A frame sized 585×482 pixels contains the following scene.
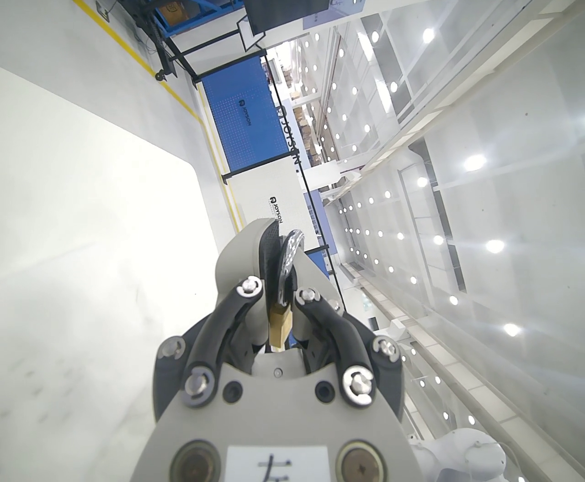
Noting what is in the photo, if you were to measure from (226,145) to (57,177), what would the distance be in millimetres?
3393

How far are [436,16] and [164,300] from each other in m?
5.062

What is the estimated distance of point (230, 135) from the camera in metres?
3.252

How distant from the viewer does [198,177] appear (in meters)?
2.403

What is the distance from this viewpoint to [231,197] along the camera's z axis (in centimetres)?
336.9

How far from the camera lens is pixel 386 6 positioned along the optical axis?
2.736 meters

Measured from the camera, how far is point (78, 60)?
3.623ft

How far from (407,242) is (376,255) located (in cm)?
171.1

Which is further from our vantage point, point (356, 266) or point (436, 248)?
point (356, 266)

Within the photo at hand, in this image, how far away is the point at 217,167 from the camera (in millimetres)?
3182

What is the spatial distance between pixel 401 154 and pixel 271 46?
344.6 cm

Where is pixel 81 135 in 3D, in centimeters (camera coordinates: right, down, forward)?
(-28.3, -14.7, 28.5)

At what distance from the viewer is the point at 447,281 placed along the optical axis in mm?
4598

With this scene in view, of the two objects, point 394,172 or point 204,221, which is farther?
point 394,172

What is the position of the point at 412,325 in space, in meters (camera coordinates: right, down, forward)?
(3.496, 2.275, 5.777)

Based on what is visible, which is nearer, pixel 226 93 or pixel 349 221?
pixel 226 93

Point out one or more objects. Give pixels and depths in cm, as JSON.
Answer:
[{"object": "blue panel", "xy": [238, 123], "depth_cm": 321.1}]

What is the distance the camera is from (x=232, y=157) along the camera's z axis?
3.295 metres
